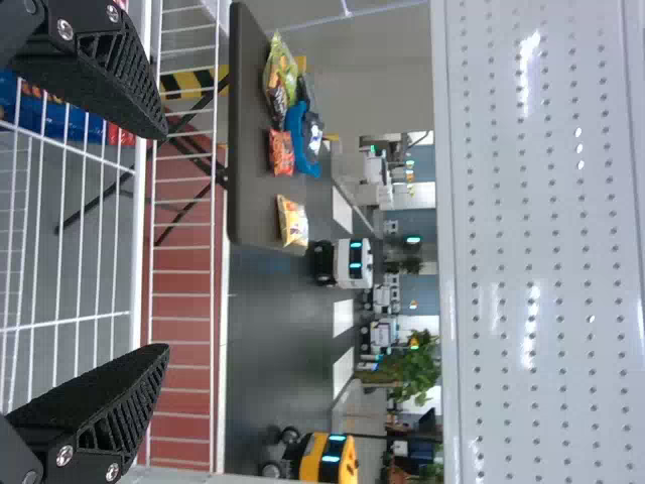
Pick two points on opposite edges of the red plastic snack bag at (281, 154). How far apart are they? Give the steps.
Real span ≈ 15.6 cm
Edges: (280, 131), (283, 175)
Span in the image = √((283 - 280)² + (175 - 131)²) = 44 px
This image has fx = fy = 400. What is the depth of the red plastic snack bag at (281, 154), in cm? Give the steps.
Depth = focal length · real span / span in the image = 400 · 15.6 / 44 = 141.8 cm
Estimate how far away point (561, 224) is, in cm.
37.3
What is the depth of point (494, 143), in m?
0.391
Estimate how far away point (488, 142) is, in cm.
39.2
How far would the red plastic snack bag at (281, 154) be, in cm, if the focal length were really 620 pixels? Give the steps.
Depth = focal length · real span / span in the image = 620 · 15.6 / 44 = 219.8 cm
